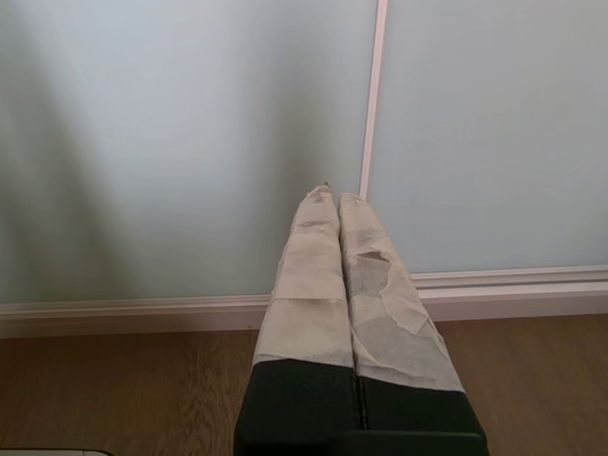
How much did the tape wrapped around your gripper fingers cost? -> Can't tell from a photo.
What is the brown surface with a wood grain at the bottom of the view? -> A wooden floor.
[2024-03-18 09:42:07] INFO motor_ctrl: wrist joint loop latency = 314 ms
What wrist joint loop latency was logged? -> 314 ms
Is it the case that the spot at pixel (397, 29) is closer to the camera than the spot at pixel (523, 389)? Reply YES or NO. -> YES
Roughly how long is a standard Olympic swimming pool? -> 50 metres.
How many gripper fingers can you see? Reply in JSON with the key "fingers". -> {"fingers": 2}
